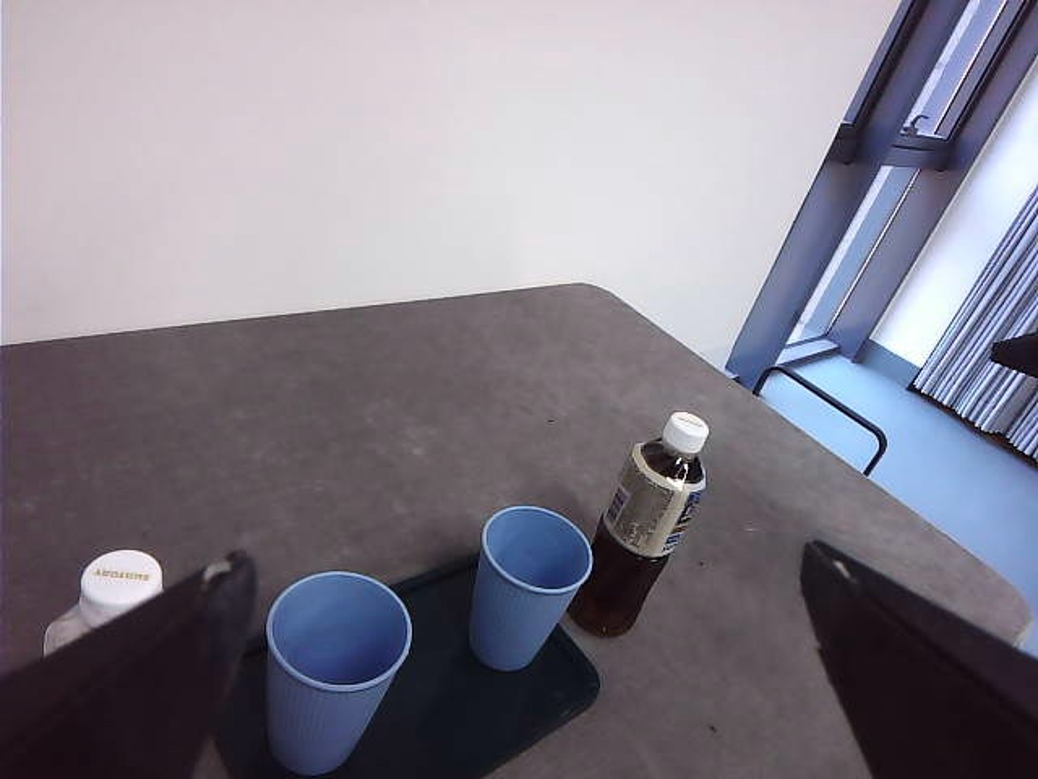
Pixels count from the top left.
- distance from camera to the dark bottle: 571 mm
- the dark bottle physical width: 64 mm
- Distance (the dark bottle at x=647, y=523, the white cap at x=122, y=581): 372 mm
